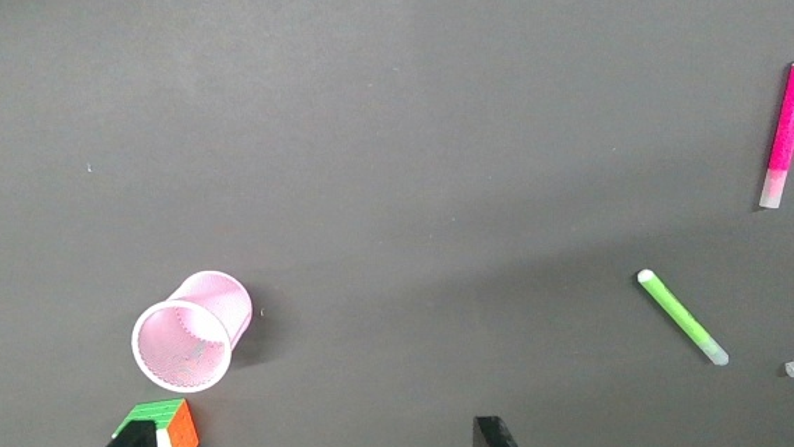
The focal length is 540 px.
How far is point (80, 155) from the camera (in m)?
0.538
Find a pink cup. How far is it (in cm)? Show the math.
Location: (184, 340)
Opposite edges: (144, 374), (248, 295)
Size in the image = sqrt((248 - 144)**2 + (374 - 295)**2) = 131 px
Real size ~ 13.0 cm
Distance = focal length * real size / size in the image = 540 * 13.0 / 131 = 53.6 cm
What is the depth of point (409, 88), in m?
0.500
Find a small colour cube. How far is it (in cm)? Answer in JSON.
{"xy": [175, 428], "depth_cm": 56.6}
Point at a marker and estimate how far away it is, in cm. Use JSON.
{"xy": [649, 281], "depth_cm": 52.3}
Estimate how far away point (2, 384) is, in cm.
61.4
